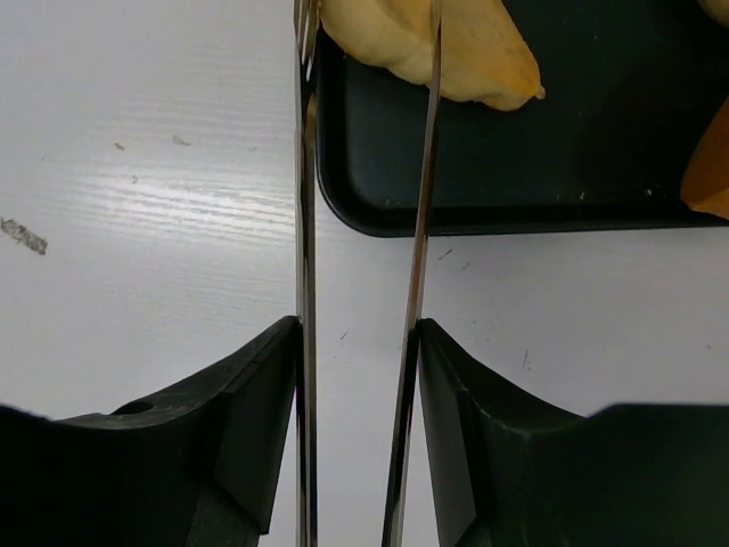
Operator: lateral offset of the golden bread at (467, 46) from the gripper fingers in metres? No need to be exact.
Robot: 0.05 m to the right
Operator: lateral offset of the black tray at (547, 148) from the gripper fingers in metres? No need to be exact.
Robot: 0.11 m to the right
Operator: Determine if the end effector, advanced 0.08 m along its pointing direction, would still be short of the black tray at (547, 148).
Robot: yes
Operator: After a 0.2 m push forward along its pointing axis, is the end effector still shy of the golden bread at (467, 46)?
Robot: no
